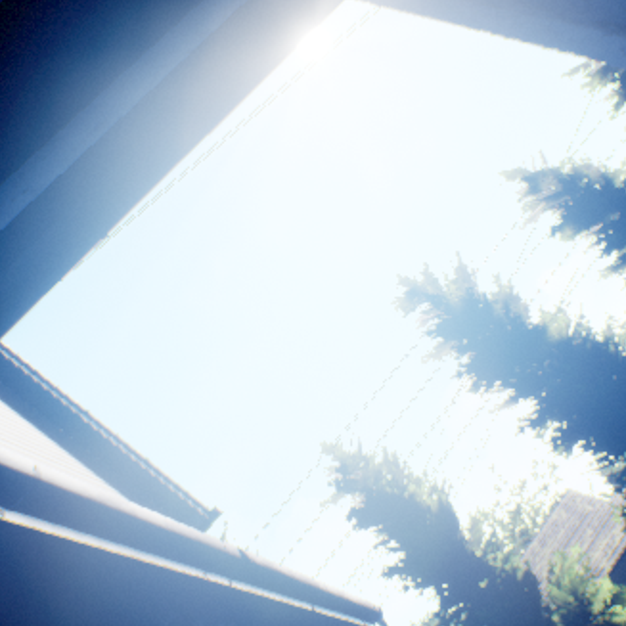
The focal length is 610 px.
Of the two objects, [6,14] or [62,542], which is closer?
[6,14]

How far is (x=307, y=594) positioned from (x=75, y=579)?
3.26 meters

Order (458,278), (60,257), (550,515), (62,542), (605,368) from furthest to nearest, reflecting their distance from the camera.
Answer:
(550,515) > (458,278) > (605,368) > (62,542) > (60,257)

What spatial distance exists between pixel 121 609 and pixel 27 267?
3.42 m

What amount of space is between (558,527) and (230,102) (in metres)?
39.8

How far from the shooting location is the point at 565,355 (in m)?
16.2

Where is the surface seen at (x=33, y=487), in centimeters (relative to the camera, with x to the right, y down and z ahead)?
(-149, 92, 333)

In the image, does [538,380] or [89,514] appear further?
[538,380]

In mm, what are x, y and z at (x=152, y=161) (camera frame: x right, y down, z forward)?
(-753, -713, 2841)

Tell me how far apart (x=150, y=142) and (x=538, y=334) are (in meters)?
15.6

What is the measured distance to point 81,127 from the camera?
106 inches

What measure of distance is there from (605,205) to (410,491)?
407 inches

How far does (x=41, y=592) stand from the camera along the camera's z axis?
4.20m

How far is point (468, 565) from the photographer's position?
15.3 metres

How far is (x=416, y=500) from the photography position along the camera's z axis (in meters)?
16.3

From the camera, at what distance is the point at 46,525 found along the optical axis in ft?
12.0

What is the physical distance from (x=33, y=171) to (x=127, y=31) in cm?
76

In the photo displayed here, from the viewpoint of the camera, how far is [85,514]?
372 cm

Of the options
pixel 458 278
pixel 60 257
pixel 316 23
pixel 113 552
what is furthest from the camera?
pixel 458 278

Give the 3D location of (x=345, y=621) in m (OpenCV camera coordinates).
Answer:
(0.44, 4.13, 8.47)

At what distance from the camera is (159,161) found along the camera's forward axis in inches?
113

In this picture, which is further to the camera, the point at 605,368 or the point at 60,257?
the point at 605,368

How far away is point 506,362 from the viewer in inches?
681
